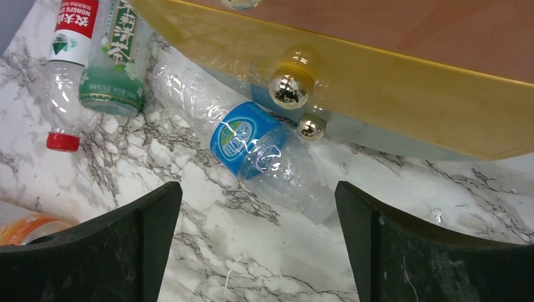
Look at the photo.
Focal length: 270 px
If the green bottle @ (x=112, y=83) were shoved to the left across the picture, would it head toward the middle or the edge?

the edge

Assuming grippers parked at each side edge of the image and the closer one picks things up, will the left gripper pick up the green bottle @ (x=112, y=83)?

yes

